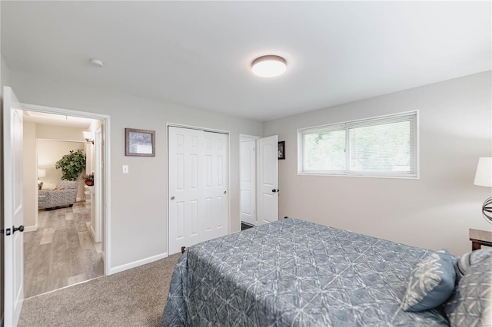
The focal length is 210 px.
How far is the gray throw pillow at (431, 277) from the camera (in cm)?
100.3
